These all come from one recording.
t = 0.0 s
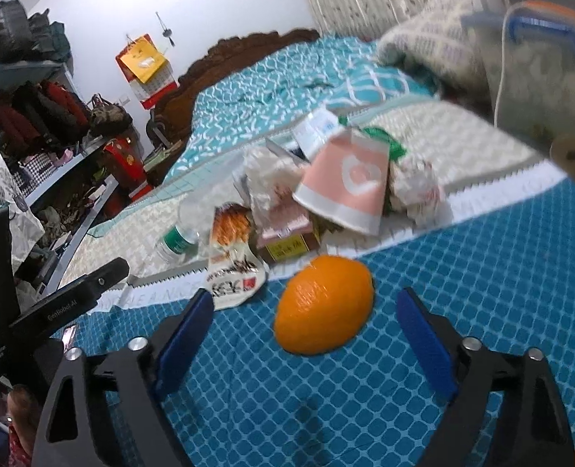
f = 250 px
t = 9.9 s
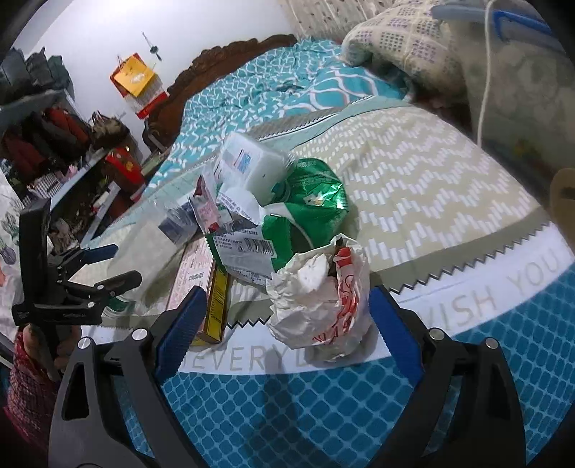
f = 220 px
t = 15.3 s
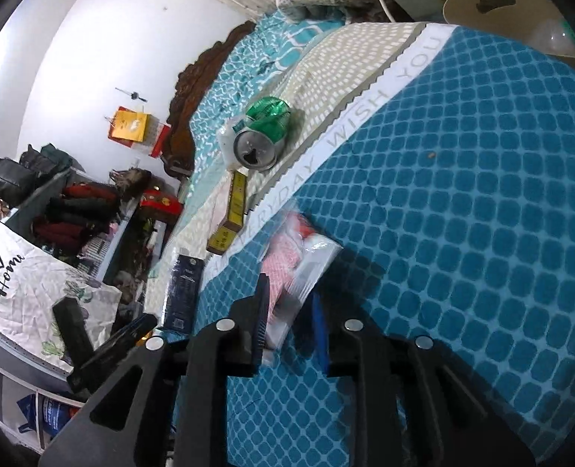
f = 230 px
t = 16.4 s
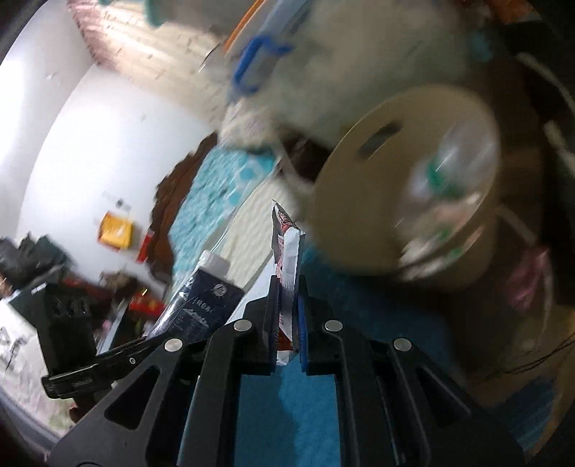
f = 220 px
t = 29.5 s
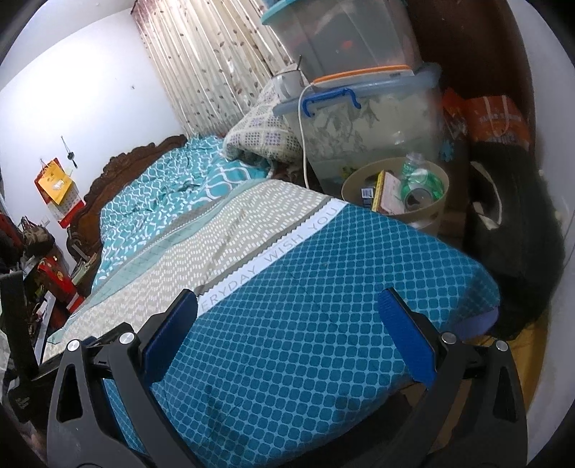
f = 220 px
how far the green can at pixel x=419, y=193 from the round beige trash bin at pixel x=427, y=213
Roughly 3.8 cm.
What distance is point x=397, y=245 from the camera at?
Roughly 25.0 cm.
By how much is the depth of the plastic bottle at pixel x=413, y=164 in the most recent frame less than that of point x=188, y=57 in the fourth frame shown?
75.3 cm.
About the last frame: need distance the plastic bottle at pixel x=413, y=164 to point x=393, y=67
Roughly 22.4 cm.
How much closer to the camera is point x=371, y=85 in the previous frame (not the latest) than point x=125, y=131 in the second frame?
132.1 cm.
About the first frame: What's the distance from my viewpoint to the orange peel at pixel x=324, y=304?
Roughly 17.3 cm.
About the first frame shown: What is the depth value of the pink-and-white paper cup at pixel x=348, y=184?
Roughly 22.1 cm.
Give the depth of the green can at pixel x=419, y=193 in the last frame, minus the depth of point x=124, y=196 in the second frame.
-135.2 cm.
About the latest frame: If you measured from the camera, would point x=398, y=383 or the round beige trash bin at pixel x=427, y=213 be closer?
Point x=398, y=383.
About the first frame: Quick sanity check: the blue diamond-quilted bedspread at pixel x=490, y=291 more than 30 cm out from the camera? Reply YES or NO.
NO.
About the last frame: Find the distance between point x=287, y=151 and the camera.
Roughly 70.6 cm.
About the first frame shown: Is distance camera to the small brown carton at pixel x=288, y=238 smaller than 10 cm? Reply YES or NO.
NO.
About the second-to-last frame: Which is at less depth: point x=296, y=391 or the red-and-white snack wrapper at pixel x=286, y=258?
The red-and-white snack wrapper at pixel x=286, y=258.
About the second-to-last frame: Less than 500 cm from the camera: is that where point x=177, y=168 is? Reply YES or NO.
YES.
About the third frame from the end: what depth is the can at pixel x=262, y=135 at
Roughly 24.4 cm.
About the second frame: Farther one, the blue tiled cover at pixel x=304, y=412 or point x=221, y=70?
Point x=221, y=70.
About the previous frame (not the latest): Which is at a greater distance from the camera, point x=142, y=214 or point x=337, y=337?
Point x=142, y=214.
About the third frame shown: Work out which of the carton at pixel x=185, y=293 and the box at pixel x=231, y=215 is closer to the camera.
The box.
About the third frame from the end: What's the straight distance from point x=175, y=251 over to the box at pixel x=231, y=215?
Roughly 48.9 cm.
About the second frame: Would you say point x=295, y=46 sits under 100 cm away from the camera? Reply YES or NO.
NO.
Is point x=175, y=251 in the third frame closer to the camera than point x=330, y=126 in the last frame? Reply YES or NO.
NO.
